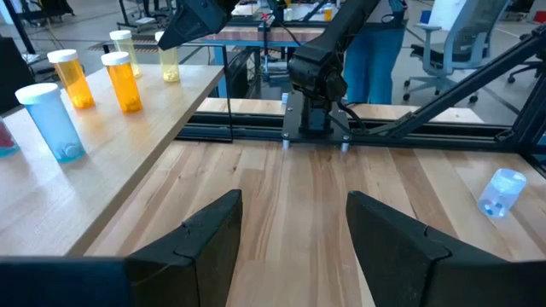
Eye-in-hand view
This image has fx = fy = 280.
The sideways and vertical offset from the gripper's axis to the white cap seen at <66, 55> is 23.2 centimetres to the left and 5.7 centimetres up.
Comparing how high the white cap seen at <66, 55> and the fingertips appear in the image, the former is higher.
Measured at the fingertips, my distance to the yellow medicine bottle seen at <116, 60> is 26.7 centimetres.
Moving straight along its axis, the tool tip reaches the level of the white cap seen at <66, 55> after 21.2 centimetres.
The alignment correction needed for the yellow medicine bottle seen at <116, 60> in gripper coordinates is 17.2 centimetres to the left and 5.2 centimetres up.
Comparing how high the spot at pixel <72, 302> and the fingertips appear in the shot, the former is lower.
